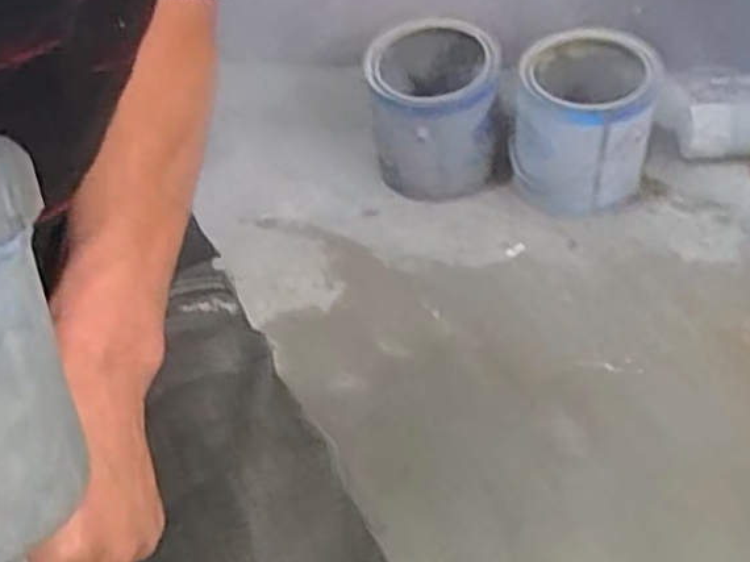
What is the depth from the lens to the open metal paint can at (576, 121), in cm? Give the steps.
Edge pixels: (586, 27), (586, 215)
Real size across the line of sight ≈ 21.9 cm
Apparent size = 215 − 27 = 188 px
Focal length ≈ 800 px
Depth = focal length × real size / apparent size = 800 × 21.9 / 188 = 93.2 cm
